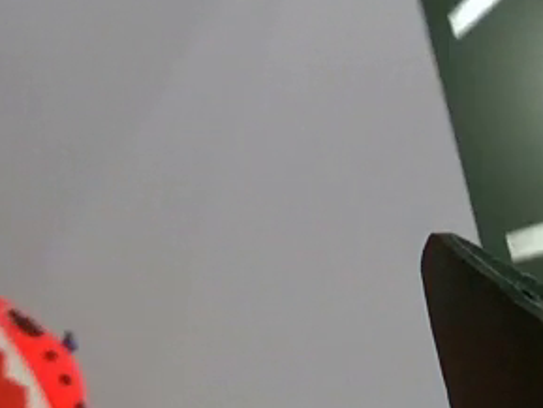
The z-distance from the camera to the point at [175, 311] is 671 millimetres.
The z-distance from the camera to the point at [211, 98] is 724 millimetres.
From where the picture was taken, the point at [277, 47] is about 749 millimetres away.
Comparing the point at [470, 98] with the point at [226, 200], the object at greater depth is the point at [470, 98].
